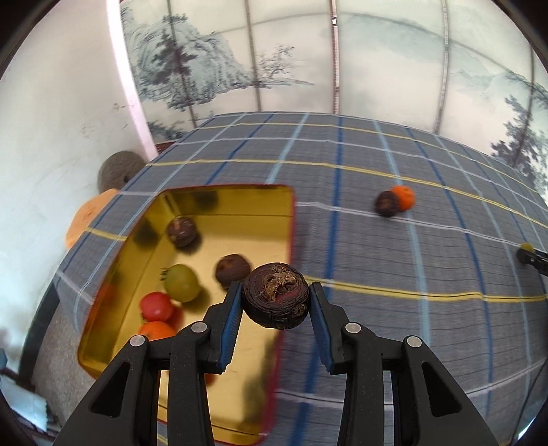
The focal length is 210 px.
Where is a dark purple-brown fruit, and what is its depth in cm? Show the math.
Position in the image: (276, 295)
Endpoints: (243, 296), (309, 296)
Span in the image = 309 − 243 = 66 px
True span ≈ 3.3 cm
Distance from the camera = focal length × true span / span in the image = 210 × 3.3 / 66 = 10.5 cm
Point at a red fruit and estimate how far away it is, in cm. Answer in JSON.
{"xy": [157, 306], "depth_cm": 16.0}
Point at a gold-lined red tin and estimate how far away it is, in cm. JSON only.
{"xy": [240, 202], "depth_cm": 23.9}
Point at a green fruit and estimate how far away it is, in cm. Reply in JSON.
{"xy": [182, 283], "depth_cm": 17.2}
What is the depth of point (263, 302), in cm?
9.8
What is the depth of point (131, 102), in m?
1.133
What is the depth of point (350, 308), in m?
0.171
